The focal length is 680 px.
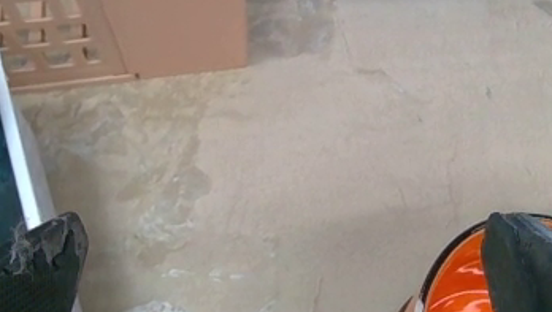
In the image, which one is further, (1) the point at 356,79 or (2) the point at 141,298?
(1) the point at 356,79

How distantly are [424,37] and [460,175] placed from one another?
93 mm

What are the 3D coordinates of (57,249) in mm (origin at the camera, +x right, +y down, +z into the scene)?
(-42, 18, 138)

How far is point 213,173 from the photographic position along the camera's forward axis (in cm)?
37.2

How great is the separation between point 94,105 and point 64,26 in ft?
0.169

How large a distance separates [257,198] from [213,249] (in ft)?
0.115

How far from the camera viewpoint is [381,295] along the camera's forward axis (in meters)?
0.343

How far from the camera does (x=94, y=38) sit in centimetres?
36.0

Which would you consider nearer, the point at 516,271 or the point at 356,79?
the point at 516,271

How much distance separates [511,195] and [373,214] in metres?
0.077

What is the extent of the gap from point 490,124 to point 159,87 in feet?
0.627

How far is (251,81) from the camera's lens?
1.301 ft

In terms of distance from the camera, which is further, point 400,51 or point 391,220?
point 400,51

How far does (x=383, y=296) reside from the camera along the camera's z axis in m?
0.342

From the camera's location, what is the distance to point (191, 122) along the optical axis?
1.265ft

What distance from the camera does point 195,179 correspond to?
0.371 metres

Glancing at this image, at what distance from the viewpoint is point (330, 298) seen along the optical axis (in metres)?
0.343

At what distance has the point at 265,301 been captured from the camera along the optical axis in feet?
1.123

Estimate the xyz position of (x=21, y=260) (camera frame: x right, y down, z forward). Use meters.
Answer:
(-0.044, 0.018, 0.123)

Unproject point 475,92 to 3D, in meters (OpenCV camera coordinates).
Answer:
(0.117, -0.037, 0.391)

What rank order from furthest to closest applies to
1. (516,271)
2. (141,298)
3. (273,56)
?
(273,56) > (141,298) > (516,271)

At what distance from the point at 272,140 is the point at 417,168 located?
0.269 ft

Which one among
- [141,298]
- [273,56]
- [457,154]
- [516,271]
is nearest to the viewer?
[516,271]
